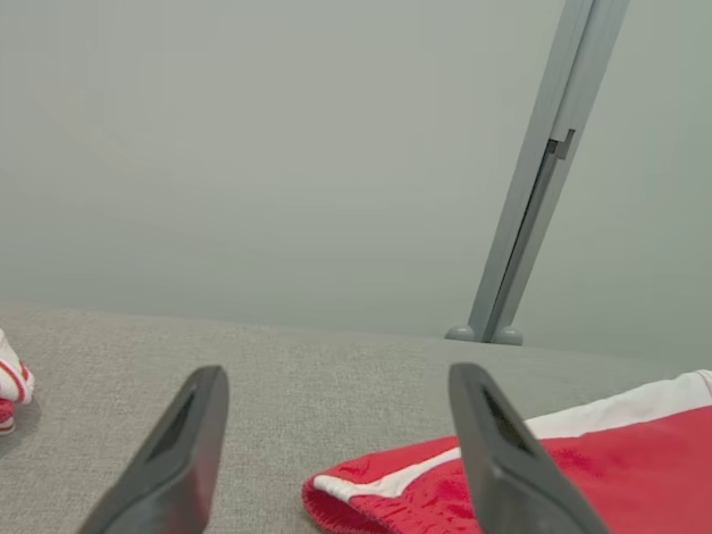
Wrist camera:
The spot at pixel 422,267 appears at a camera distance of 27.5 in.
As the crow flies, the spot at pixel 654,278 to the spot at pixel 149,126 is 25.4 in.
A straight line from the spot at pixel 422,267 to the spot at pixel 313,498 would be 19.2 in long.
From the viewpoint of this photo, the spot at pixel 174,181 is 24.5 in away.
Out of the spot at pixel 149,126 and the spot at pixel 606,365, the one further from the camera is the spot at pixel 149,126.
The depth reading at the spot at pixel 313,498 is 9.2 in.
